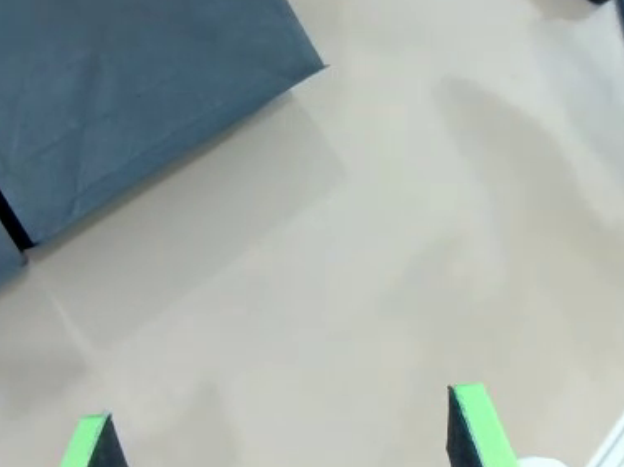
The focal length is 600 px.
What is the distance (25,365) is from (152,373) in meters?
0.080

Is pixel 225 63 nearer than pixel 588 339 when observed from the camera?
Yes

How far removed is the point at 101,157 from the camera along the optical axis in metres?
0.314

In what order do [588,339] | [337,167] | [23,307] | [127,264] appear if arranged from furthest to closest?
[588,339]
[337,167]
[127,264]
[23,307]

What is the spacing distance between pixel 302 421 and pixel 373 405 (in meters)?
0.053

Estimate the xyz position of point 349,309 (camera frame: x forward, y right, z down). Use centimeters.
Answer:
(41.4, 2.6, 5.3)

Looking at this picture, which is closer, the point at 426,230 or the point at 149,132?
the point at 149,132

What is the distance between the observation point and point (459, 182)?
474mm

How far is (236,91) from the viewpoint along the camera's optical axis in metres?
0.355

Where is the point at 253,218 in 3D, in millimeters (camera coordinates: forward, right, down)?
(406, -40, -10)

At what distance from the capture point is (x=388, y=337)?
16.52 inches

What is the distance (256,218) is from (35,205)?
0.156 m

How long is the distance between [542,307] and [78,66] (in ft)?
1.294

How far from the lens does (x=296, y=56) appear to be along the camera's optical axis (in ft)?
1.230

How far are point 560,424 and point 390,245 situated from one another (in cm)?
21.4

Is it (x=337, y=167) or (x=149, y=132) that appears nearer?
(x=149, y=132)

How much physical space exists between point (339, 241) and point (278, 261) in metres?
0.048

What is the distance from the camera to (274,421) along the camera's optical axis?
0.378 meters

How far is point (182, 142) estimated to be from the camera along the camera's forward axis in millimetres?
337

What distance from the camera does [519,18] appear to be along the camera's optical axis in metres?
0.553

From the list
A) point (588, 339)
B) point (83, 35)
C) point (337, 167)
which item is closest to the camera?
point (83, 35)

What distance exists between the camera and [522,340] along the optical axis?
460mm

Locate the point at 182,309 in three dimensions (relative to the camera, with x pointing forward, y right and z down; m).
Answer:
(0.374, -0.082, 0.048)
